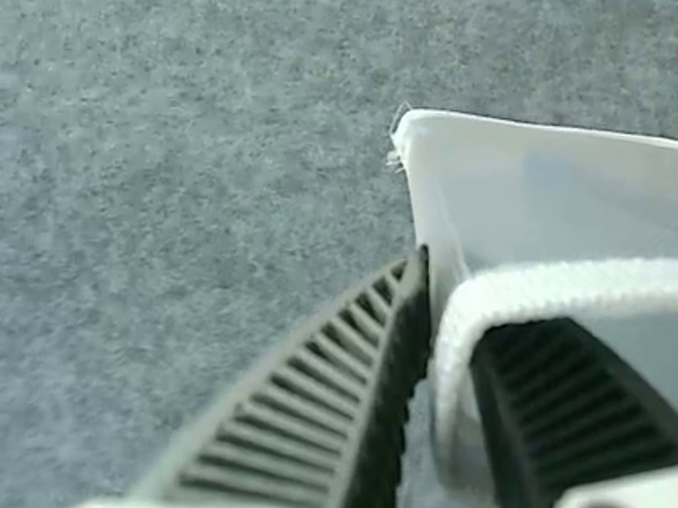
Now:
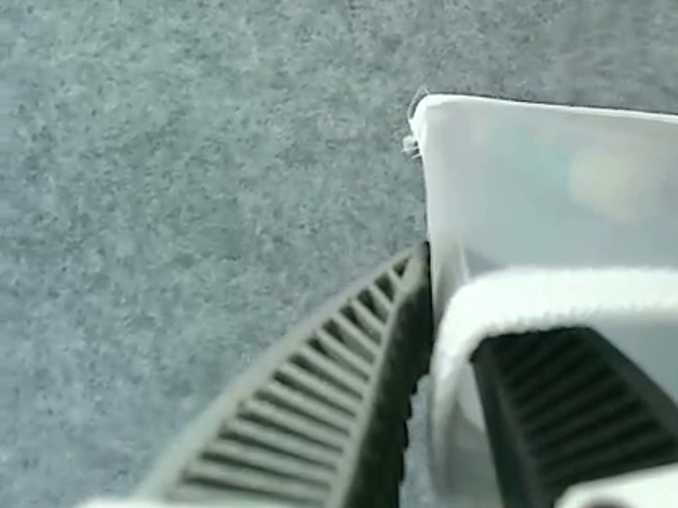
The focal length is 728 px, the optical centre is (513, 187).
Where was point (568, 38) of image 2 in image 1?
[547, 65]
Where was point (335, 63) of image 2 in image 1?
[326, 99]
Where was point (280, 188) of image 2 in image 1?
[272, 217]
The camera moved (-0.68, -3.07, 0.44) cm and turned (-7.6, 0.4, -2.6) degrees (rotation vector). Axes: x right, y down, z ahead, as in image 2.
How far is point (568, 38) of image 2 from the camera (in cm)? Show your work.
In image 1: (547, 65)
Lens distortion: small
With the camera's turn undone = (547, 65) rotated by (7.6, -0.4, 2.6) degrees = (551, -35)
Shift in y = -35 - 38 = -73 px
Pixels from centre = -35 - 187 = -222 px
Depth = (focal length · move down - pixels from centre · move ahead) / shift = (728 · (-3.07) - (-222) · 0.44) / (-73) = (-2234.96 - (-97.68)) / (-73) = -2137.28 / (-73) = 29.3 cm
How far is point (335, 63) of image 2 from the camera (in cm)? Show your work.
In image 1: (326, 99)
Lens distortion: small
With the camera's turn undone = (326, 99) rotated by (7.6, -0.4, 2.6) degrees = (322, -10)
Shift in y = -10 - 63 = -73 px
Pixels from centre = -10 - 187 = -197 px
Depth = (focal length · move down - pixels from centre · move ahead) / shift = (728 · (-3.07) - (-197) · 0.44) / (-73) = (-2234.96 - (-86.68)) / (-73) = -2148.28 / (-73) = 29.4 cm
